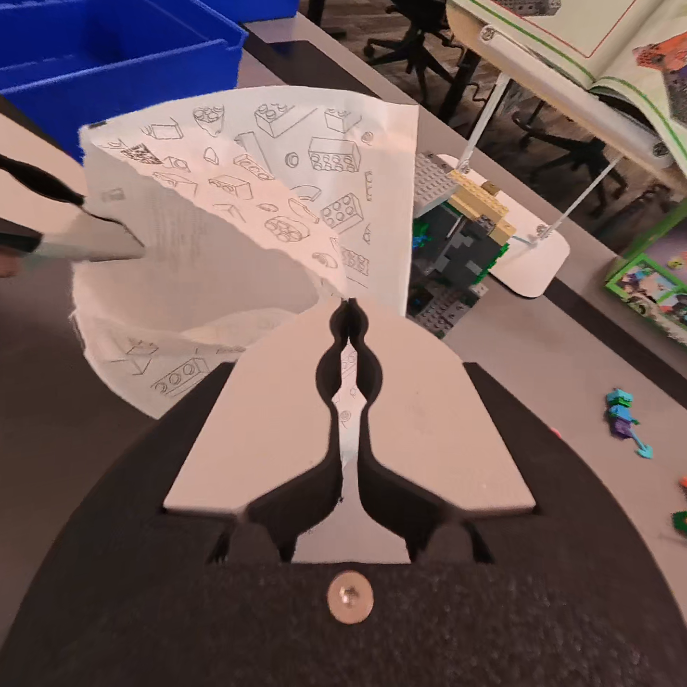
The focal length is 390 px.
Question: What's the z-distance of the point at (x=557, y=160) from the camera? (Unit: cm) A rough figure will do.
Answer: 198

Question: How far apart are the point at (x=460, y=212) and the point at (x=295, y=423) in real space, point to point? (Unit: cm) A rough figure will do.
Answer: 33

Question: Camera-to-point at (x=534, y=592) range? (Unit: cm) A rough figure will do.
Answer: 5

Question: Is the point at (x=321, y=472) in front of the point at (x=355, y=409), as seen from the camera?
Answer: yep

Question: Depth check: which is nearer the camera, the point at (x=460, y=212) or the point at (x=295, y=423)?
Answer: point at (x=295, y=423)

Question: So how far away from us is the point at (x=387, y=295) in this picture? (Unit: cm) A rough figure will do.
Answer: 16

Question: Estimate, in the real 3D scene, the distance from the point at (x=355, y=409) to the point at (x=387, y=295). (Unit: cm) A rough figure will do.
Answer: 5

